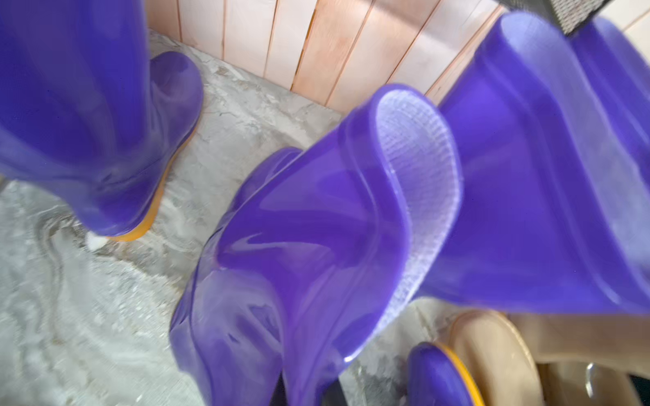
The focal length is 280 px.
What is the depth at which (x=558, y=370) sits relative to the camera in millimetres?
383

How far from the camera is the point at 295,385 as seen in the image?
0.071m

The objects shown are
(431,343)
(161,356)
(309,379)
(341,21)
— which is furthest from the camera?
(341,21)

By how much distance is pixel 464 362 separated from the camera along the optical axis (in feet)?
1.002

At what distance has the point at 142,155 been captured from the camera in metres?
0.227

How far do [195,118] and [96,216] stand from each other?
16.5 cm

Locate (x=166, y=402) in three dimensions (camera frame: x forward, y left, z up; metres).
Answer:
(0.244, 0.149, -0.176)

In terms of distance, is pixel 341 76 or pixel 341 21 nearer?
pixel 341 21

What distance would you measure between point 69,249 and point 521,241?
0.379 metres

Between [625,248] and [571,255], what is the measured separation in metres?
0.017

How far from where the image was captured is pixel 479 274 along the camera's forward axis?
176 millimetres

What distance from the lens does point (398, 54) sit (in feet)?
1.310

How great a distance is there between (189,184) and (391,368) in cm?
32.4

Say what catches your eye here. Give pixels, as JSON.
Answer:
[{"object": "purple boot", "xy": [296, 236]}]

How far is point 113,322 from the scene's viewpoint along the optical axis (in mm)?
251

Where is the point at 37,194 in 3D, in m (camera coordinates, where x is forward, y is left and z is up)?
(0.268, 0.302, 0.008)

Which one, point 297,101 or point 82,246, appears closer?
point 82,246

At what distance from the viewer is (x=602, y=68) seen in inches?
8.08
